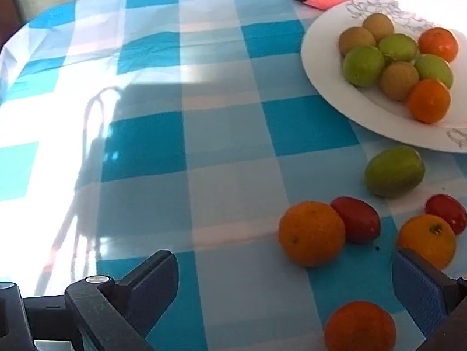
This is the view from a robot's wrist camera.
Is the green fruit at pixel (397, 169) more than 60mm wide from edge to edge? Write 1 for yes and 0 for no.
0
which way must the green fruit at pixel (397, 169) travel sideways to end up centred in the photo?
Left.
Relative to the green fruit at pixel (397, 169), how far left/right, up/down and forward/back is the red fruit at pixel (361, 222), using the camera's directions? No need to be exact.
Left by 23mm / down by 27mm / back by 17mm.
